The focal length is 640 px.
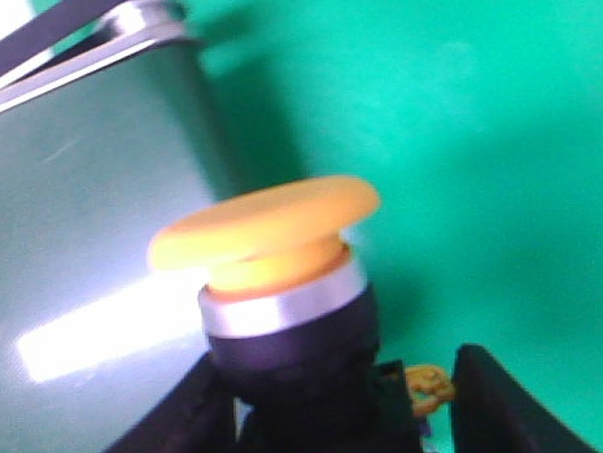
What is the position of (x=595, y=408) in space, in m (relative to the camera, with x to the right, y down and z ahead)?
(0.110, 0.068, 0.234)

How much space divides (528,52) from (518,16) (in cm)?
1.4

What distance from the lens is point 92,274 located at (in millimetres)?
184

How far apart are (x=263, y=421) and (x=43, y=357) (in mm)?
120

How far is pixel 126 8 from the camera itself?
0.185 meters

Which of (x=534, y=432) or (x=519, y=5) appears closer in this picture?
(x=534, y=432)

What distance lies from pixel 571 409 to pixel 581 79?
12.3 cm

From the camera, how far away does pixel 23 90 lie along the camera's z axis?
189mm

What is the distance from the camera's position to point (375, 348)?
0.321ft

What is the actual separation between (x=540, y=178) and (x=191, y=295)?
0.452 ft

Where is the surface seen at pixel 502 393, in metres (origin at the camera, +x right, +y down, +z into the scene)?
(0.029, 0.024, 0.090)

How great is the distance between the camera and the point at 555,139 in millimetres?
235

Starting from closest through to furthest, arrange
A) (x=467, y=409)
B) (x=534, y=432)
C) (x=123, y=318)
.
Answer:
(x=534, y=432) < (x=467, y=409) < (x=123, y=318)

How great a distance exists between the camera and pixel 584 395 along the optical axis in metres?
0.234

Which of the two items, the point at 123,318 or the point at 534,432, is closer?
the point at 534,432

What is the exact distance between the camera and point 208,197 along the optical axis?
17.9 centimetres

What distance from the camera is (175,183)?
0.594 ft

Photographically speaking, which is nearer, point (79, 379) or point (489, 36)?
point (79, 379)

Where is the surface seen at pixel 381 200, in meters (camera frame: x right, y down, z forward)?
(0.031, -0.010, 0.244)

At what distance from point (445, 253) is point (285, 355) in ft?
0.527

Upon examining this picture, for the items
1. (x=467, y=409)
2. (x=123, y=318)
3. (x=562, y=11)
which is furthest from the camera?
(x=562, y=11)

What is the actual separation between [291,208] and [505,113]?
0.167 meters

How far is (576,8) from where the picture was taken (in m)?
0.235
